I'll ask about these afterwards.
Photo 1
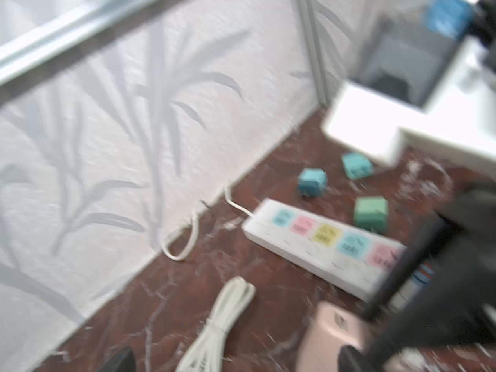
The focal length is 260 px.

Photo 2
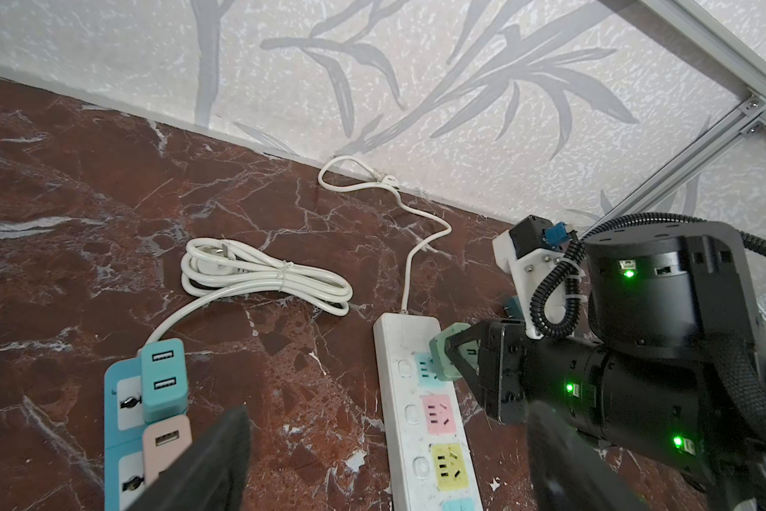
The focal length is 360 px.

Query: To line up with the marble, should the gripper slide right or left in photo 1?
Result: left
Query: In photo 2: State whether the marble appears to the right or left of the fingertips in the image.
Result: left
